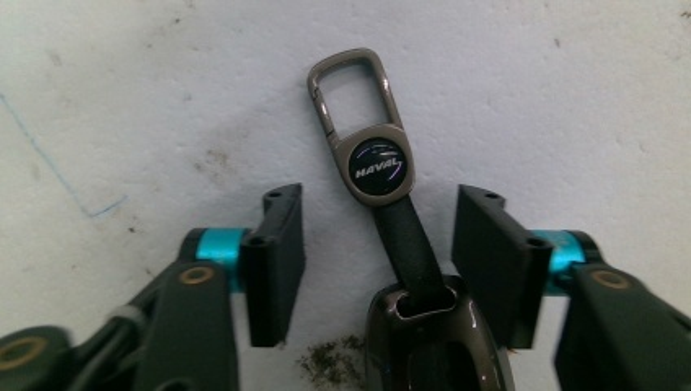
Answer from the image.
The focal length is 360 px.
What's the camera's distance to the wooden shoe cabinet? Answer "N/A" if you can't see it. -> N/A
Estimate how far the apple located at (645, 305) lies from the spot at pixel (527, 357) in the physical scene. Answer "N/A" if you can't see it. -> N/A
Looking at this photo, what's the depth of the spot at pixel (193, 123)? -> 104 mm
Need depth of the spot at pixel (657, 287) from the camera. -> 113 mm
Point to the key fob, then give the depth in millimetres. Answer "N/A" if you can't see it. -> (383, 196), 98 mm
